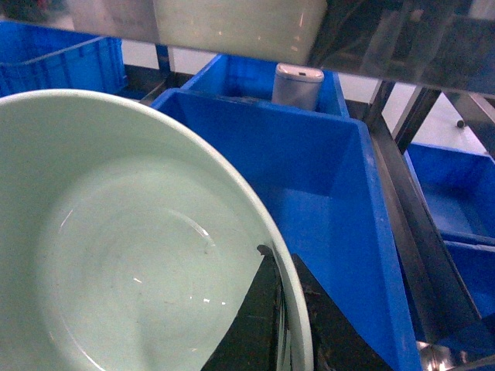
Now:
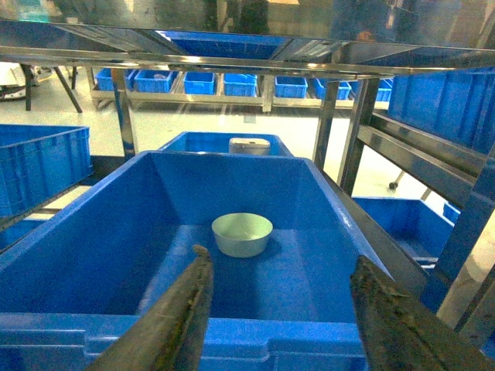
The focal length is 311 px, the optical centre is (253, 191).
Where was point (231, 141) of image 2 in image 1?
[278, 68]
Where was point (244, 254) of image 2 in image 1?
hidden
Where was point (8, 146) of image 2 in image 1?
[29, 62]
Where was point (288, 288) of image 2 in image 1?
hidden
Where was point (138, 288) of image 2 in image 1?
hidden
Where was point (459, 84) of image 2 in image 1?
out of view
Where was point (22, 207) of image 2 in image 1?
hidden
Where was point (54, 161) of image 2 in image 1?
[83, 74]
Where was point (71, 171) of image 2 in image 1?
[102, 85]
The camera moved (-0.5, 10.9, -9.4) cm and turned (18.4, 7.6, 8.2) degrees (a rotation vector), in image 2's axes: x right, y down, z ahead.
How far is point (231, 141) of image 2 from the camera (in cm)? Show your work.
Match in image 1: (278, 68)
Lens distortion: small
Corrected for the turn = (278, 68) rotated by (-18.4, -7.6, -8.2) degrees = (226, 174)
Shift in y = 174 − 141 = 33 px
Pixels from centre = 174 − 191 = -17 px
Depth = (focal length × move down − pixels from centre × move ahead) / shift = (311 × 10.9 − (-17) × (-9.4)) / 33 = (3389.9 − 159.8) / 33 = 3230.1 / 33 = 97.9 cm
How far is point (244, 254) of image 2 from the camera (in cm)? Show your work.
Match in image 1: hidden, so can't triangulate
Depth by eye ≈ 57.7 cm
